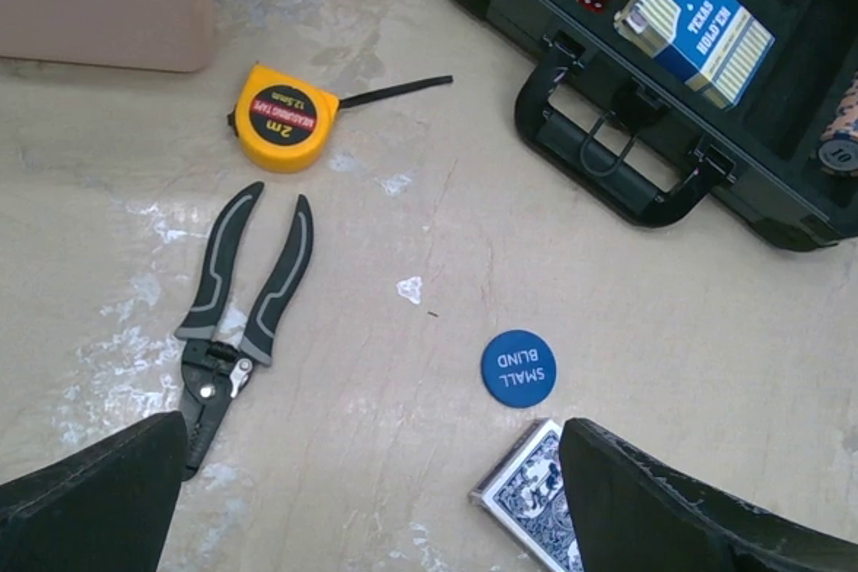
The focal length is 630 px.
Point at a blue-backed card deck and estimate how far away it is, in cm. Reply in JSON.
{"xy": [521, 495], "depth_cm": 36.4}
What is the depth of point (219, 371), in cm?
35.3
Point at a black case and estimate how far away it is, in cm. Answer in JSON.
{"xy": [737, 151], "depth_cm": 40.0}
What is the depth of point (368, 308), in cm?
38.6
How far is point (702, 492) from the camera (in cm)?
9.7
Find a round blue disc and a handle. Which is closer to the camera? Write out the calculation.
Round blue disc: pixel (517, 359), depth ≈ 39.6 cm
Handle: pixel (256, 348), depth ≈ 35.7 cm
Depths: 35.7 < 39.6
Closer: handle
